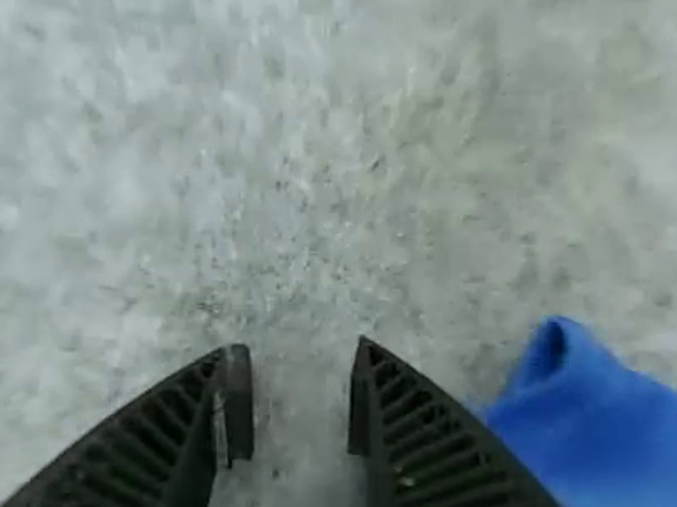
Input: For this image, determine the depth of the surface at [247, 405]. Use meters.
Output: 0.121 meters
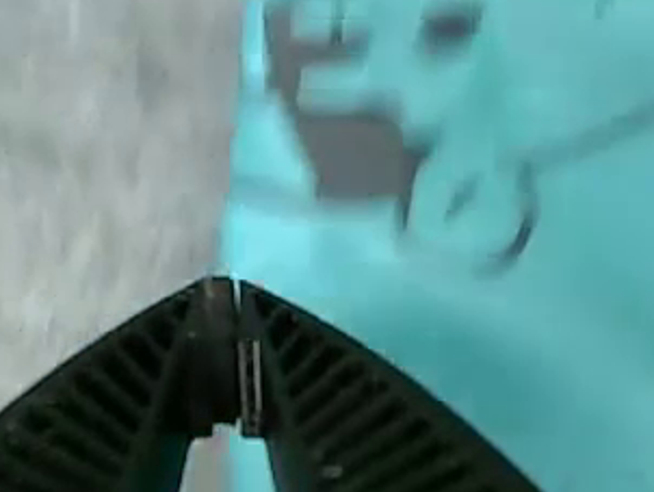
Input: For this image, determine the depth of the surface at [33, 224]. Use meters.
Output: 0.191 meters
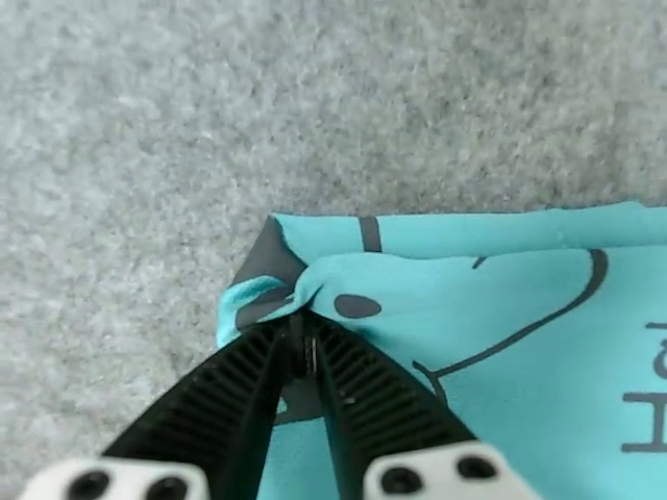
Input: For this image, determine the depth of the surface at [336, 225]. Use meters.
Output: 0.117 meters
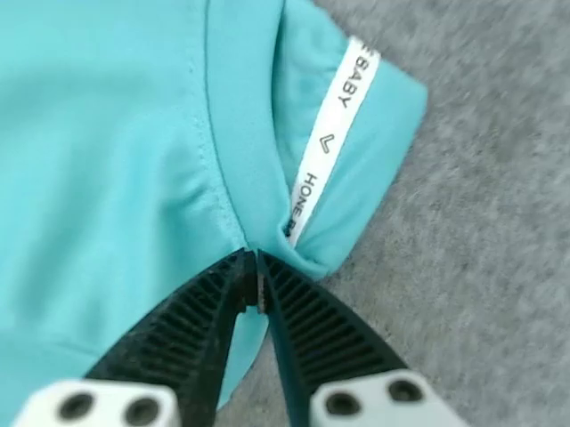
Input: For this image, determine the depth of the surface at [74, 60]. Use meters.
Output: 0.122 meters
